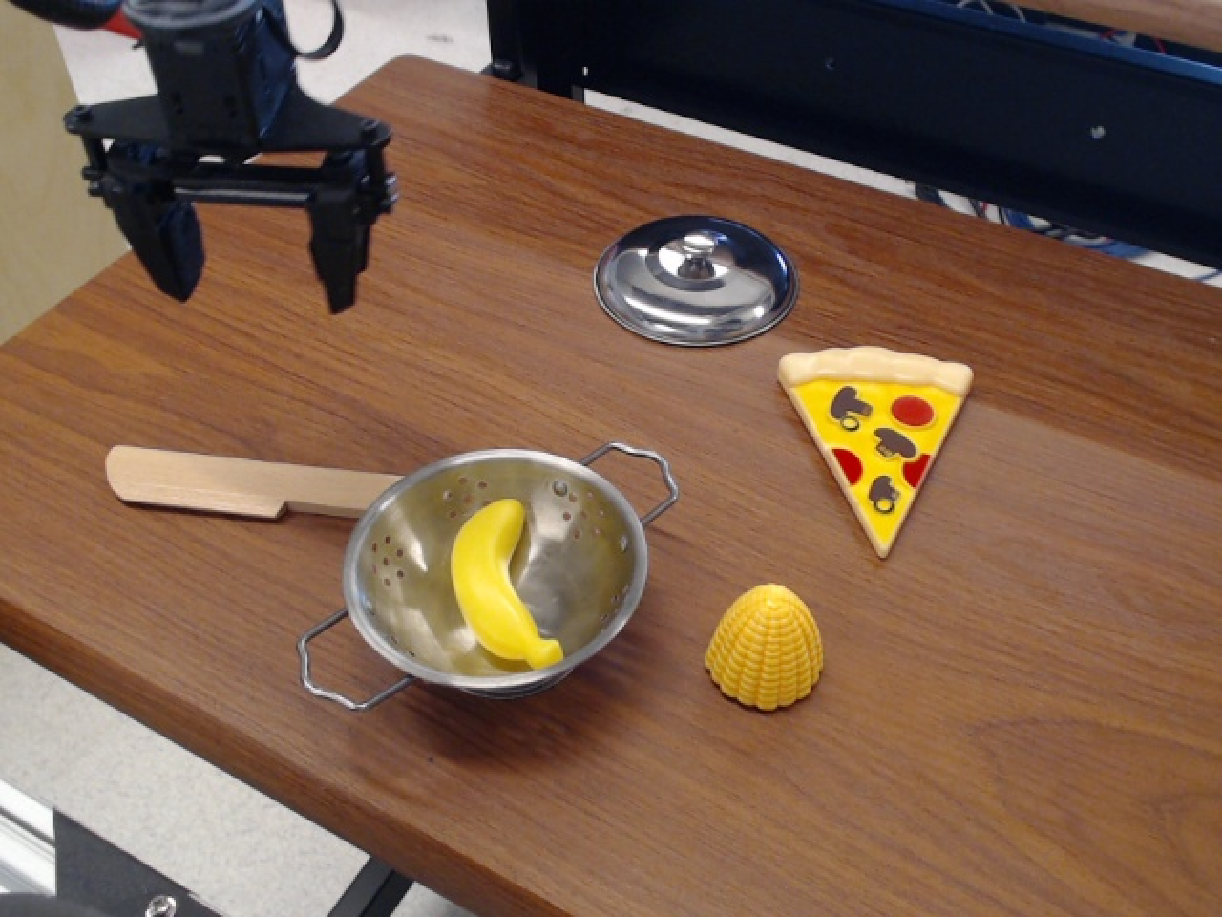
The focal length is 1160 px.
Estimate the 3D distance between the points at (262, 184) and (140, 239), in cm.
4.7
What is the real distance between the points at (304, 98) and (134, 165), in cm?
5.8
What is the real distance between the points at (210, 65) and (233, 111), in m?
0.015
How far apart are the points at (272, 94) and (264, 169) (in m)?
0.028
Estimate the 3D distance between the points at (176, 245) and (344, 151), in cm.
7.8
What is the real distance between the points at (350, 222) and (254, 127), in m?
0.040
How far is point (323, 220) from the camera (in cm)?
37.1
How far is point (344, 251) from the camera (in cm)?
38.0
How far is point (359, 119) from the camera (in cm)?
36.7
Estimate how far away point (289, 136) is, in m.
0.360
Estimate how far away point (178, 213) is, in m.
0.394
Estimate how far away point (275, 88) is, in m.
0.360
